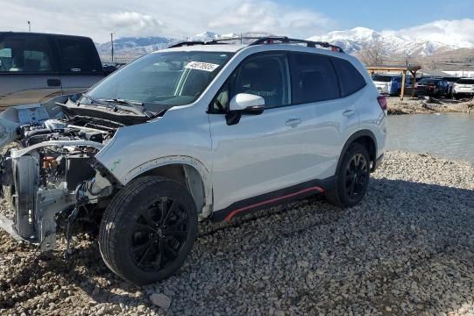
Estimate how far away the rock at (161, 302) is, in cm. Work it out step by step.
Edge pixels: (149, 295), (170, 305)
Actual size ≈ 16.5 cm
Size in pixels = √((170 − 149)² + (305 − 295)²) = 23 px
Focal length ≈ 460 px
Depth = focal length × actual size ÷ size in pixels = 460 × 16.5 ÷ 23 = 330.0 cm
